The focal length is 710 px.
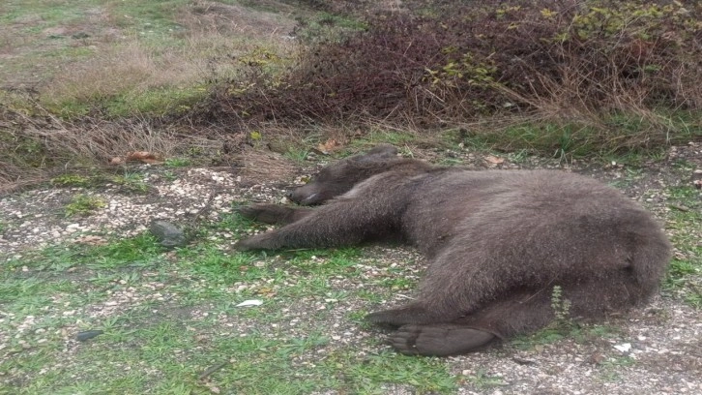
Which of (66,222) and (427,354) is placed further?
(66,222)

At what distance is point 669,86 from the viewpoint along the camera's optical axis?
650cm

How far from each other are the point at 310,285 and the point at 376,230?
81 centimetres

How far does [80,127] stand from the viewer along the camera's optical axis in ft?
21.4

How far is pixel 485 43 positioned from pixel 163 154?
3.34 meters

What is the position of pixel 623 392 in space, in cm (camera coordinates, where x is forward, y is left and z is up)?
(300, -115, -82)

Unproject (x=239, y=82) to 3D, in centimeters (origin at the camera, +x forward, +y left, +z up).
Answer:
(759, 119, 123)

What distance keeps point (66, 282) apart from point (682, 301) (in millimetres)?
3434

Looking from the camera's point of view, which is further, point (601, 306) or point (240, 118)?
point (240, 118)

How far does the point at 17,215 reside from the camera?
195 inches

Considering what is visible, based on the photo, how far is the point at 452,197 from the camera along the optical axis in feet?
14.9

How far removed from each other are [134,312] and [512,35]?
4737 millimetres

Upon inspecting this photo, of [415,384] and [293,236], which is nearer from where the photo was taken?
[415,384]

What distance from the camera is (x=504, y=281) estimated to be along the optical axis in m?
3.43

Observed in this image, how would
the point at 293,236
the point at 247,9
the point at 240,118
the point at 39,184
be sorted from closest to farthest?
1. the point at 293,236
2. the point at 39,184
3. the point at 240,118
4. the point at 247,9

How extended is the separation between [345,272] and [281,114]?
326 cm

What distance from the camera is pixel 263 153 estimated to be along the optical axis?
6.24 m

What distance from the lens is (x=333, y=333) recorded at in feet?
11.6

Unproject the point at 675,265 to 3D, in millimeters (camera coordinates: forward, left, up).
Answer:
(4203, -1923, -404)

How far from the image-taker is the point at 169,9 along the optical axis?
14.7 metres

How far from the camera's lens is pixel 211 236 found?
4.87m

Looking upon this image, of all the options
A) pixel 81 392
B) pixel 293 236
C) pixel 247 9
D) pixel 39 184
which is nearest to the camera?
pixel 81 392

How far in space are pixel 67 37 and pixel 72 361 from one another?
35.6 ft
